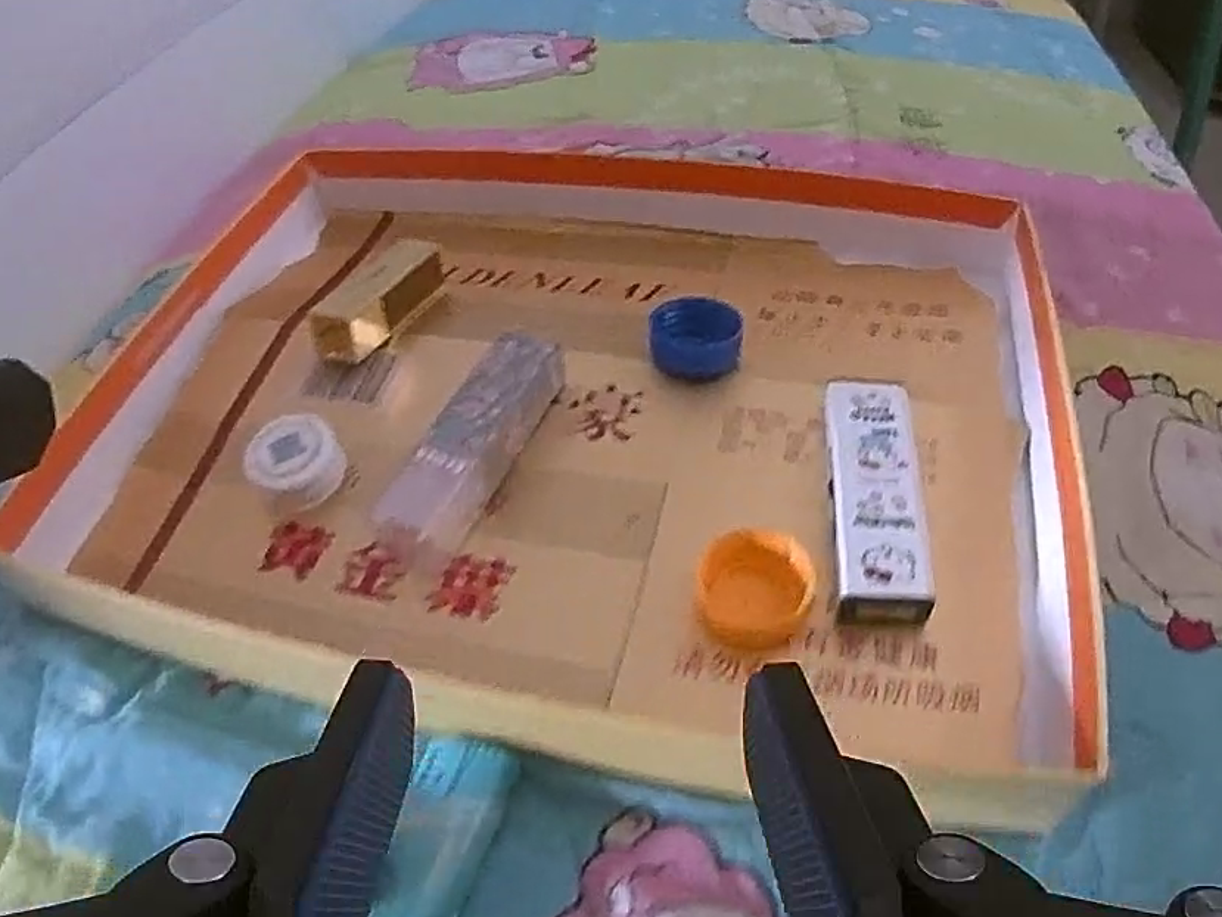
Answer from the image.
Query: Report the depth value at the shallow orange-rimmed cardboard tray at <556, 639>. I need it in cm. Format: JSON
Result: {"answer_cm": 22.8}
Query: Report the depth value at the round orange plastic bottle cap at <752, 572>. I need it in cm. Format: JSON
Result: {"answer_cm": 23.0}
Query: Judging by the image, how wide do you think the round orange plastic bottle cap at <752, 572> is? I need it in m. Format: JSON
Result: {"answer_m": 0.030}
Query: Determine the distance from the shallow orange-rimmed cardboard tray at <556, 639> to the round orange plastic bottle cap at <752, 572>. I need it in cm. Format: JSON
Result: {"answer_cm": 5.3}
